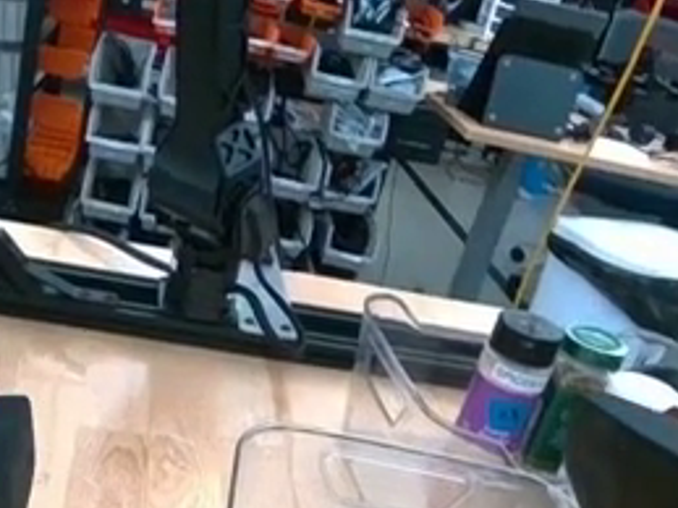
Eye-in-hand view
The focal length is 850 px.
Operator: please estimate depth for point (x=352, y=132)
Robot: 2.30m
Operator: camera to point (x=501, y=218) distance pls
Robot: 2.83m
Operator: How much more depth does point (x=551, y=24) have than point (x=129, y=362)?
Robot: 1.66m
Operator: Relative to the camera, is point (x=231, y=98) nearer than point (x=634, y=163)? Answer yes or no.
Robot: Yes
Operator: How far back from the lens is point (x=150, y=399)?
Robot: 0.59m
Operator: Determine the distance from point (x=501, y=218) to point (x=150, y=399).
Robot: 2.34m
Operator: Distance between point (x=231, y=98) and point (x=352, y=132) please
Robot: 1.73m
